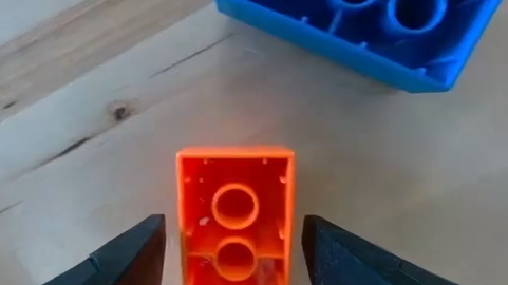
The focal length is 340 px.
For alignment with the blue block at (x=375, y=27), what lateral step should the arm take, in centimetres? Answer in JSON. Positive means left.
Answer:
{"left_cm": -3.3}
